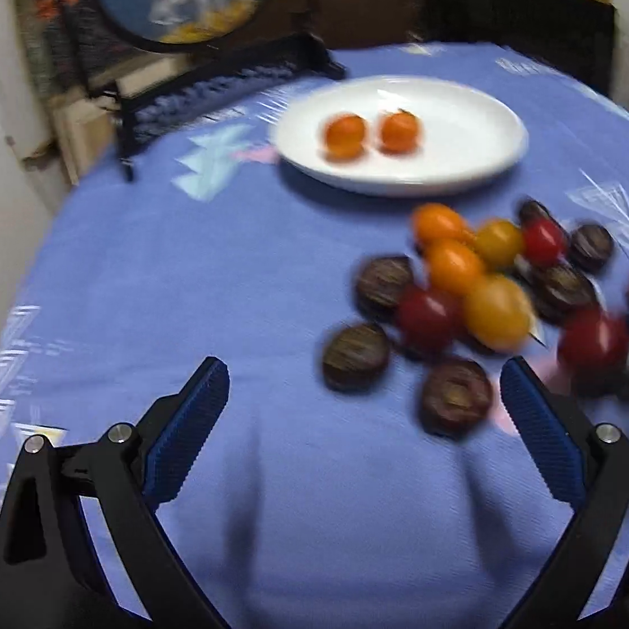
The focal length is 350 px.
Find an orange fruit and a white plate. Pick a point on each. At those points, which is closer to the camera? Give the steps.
Orange fruit: pixel (436, 222), depth ≈ 22.5 cm
White plate: pixel (473, 138), depth ≈ 34.4 cm
Comparison: 22.5 < 34.4
Closer to the camera: orange fruit
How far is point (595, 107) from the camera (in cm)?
41.1
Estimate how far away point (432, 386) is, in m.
0.16
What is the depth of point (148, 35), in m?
0.33
